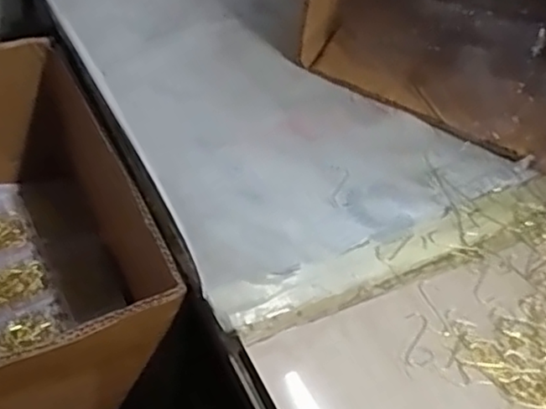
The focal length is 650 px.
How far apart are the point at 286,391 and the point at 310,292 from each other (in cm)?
7.6

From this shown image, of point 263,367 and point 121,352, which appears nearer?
point 263,367

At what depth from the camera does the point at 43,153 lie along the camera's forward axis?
2.358 ft

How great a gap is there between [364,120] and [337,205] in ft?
0.33

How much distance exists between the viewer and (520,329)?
0.47m

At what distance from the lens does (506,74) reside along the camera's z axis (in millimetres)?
570

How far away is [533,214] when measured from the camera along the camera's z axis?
0.55m

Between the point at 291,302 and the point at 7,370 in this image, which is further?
the point at 291,302

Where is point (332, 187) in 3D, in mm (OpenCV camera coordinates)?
(45, -13, 529)

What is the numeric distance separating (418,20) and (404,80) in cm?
5.4

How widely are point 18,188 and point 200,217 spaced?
35.5cm

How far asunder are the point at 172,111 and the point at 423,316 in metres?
0.26

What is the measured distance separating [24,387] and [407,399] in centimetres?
26.2

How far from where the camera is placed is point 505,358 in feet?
1.49

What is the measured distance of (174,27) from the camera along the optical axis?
617mm

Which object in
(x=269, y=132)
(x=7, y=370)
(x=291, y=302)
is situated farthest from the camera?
(x=269, y=132)

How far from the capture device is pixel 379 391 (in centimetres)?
42.9

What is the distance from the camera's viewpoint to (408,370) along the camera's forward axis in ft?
1.45

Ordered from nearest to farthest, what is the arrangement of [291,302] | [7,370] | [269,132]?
[7,370] < [291,302] < [269,132]

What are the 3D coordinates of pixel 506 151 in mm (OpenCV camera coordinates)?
(192, -43, 578)

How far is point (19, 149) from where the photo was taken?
2.307 feet

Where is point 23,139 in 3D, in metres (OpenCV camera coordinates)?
(-0.275, -0.071, 0.698)
